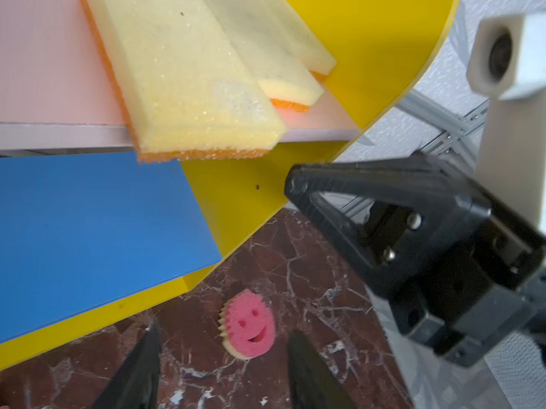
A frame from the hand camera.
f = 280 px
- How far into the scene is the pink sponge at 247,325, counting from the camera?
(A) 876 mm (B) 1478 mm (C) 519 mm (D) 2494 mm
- (C)
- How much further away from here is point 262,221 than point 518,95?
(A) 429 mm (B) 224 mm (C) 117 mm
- (B)
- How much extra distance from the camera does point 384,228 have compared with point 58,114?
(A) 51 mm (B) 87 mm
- (B)
